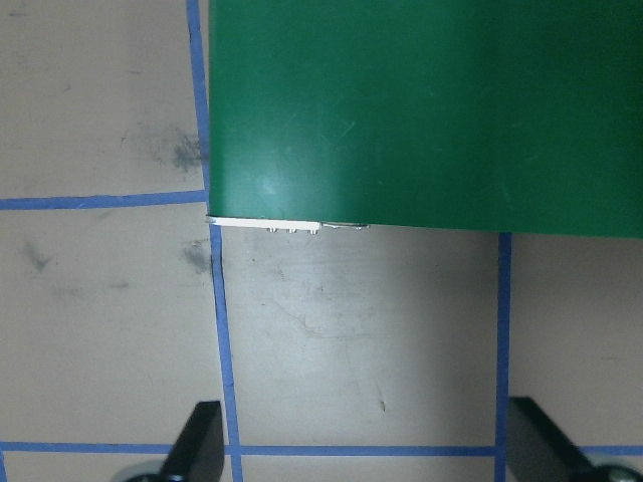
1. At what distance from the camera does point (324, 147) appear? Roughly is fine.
That's 31 centimetres.
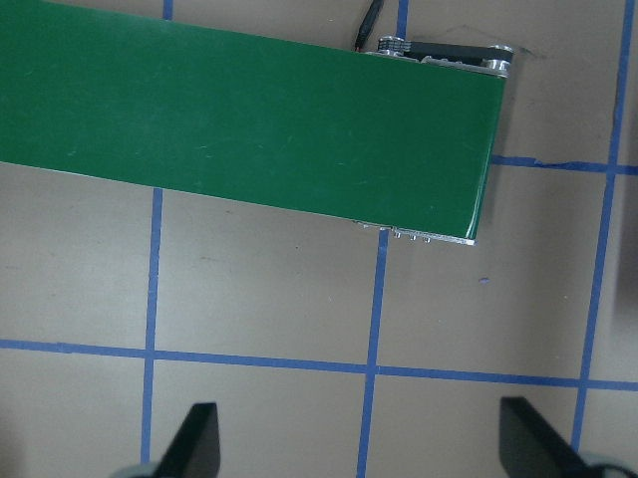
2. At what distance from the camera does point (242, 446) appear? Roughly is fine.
That's 52 centimetres.
